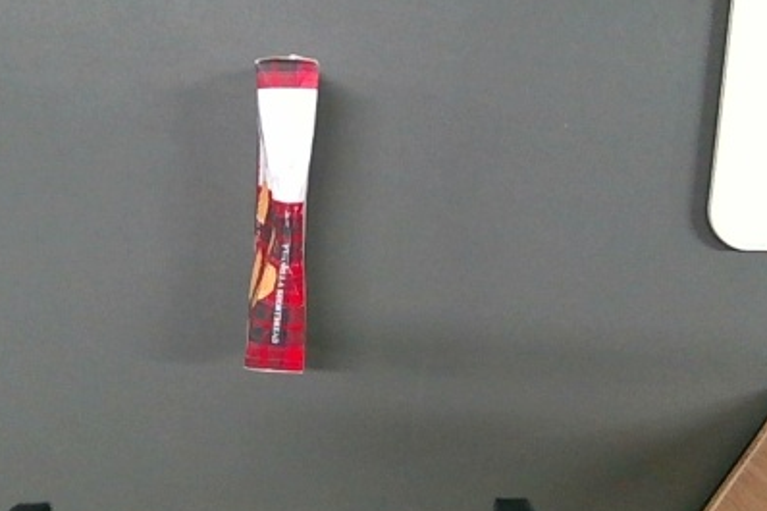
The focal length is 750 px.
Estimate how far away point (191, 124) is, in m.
0.583
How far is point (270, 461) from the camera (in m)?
0.636
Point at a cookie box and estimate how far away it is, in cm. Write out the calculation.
Pixel: (280, 216)
Edges: (277, 370), (287, 56)
Span in the image = √((287 - 277)² + (370 - 56)²) = 314 px
Real span ≈ 21.2 cm
Depth = focal length · real span / span in the image = 750 · 21.2 / 314 = 50.6 cm
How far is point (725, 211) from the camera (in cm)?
59.5
